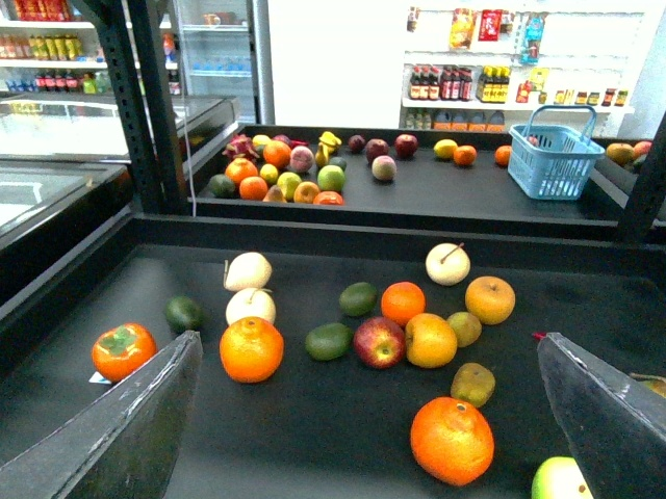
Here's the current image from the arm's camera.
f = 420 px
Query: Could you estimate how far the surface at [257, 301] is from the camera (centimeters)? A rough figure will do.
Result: 72
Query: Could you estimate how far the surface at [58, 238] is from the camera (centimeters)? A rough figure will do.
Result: 82
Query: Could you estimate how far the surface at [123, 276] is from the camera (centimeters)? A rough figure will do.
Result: 90
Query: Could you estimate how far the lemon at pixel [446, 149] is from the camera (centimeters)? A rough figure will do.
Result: 152
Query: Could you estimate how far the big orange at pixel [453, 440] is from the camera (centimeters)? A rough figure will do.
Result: 48
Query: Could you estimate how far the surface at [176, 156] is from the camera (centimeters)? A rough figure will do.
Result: 97
